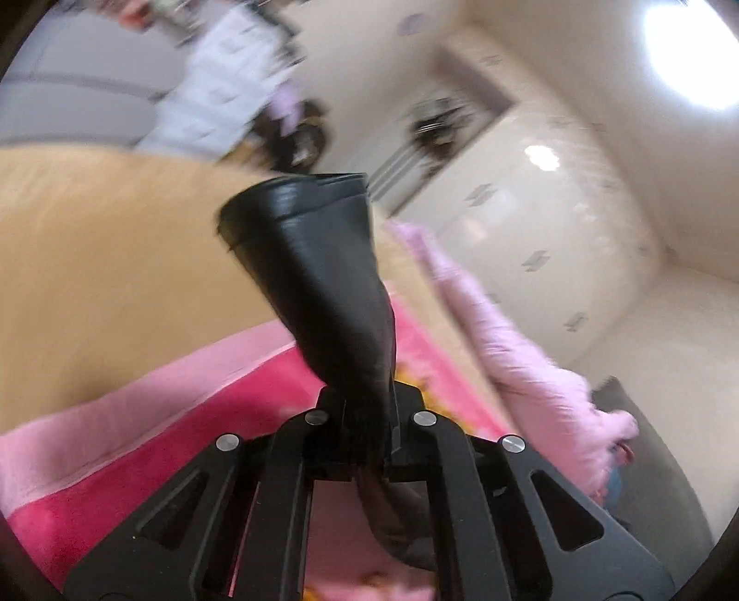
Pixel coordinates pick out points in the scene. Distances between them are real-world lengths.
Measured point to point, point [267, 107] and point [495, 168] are 199.4 cm apart.
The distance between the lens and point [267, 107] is 114.3 cm.
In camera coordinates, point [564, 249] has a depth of 222.6 cm.
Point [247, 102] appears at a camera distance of 101.4 cm.
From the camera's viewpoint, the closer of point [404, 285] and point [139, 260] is point [139, 260].
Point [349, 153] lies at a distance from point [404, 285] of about 274.2 cm.
